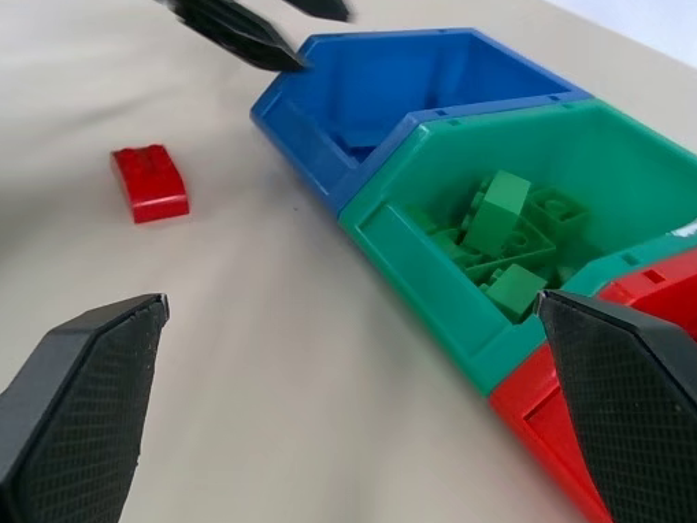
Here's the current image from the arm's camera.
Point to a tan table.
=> (240, 389)
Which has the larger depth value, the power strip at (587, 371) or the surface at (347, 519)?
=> Not in this picture
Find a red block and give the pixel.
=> (151, 181)
